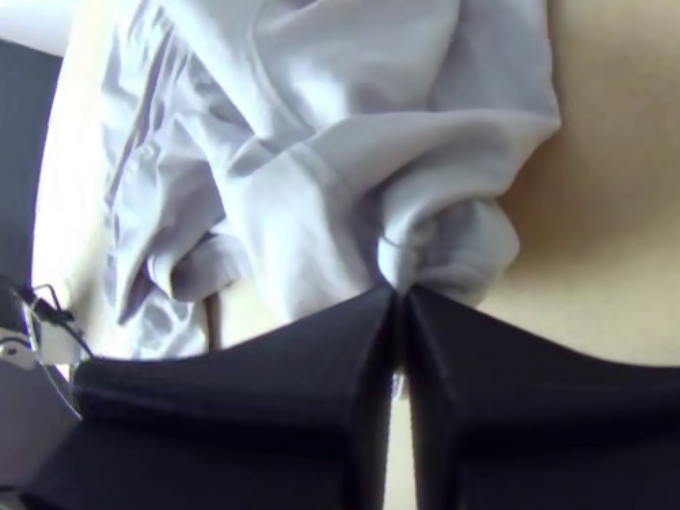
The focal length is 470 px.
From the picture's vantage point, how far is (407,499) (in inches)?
8.92

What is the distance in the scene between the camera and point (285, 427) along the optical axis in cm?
4.1

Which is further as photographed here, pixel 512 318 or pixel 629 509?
pixel 512 318

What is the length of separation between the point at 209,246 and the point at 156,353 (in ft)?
0.36

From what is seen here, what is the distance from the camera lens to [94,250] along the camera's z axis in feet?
1.61

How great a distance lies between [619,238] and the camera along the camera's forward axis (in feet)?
0.54

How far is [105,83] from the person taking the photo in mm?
470

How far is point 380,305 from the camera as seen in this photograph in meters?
0.09

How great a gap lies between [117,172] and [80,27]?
0.42 meters

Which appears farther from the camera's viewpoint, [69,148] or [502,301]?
[69,148]

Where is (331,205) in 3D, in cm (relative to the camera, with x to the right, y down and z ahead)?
(-0.2, -1.4, 13.3)

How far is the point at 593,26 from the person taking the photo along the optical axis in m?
0.17

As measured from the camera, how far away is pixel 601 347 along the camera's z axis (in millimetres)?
169

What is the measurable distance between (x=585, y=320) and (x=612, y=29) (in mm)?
128

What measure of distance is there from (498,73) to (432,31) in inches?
1.34

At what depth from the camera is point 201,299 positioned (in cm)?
32.1

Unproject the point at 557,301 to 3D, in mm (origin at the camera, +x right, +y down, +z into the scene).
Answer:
(90, 22, 182)

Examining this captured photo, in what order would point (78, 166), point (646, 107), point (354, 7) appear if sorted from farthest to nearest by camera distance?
point (78, 166) → point (354, 7) → point (646, 107)

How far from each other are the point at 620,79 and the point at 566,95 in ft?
0.09

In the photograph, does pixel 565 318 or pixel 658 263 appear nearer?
pixel 658 263

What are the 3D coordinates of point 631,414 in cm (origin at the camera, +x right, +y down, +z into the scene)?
(2.7, 1.7, 3.7)

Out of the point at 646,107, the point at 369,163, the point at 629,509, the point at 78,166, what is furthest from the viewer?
the point at 78,166

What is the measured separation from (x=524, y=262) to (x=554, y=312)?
0.03 metres
